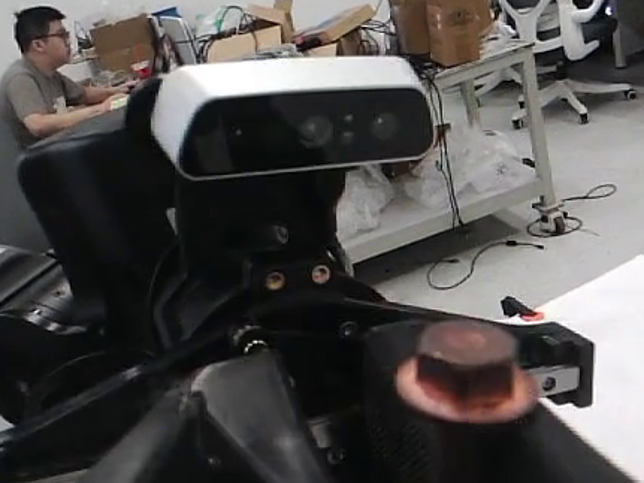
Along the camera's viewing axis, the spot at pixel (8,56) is 354.4 cm out.
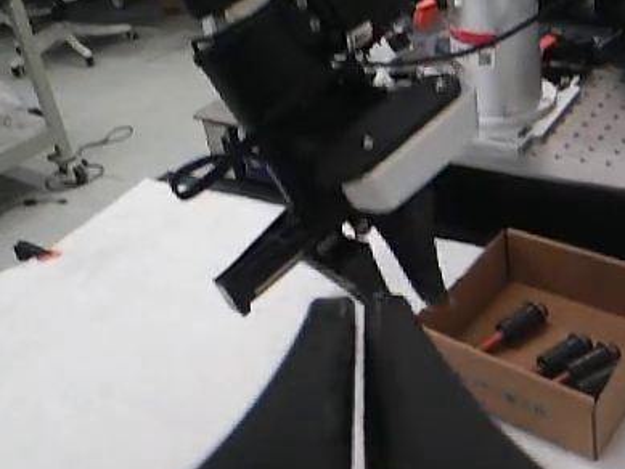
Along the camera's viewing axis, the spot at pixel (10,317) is 79.6 cm out.
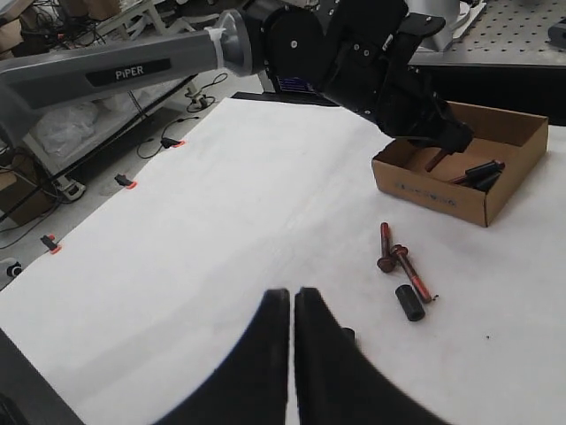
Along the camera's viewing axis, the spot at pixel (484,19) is 70.8 cm out.
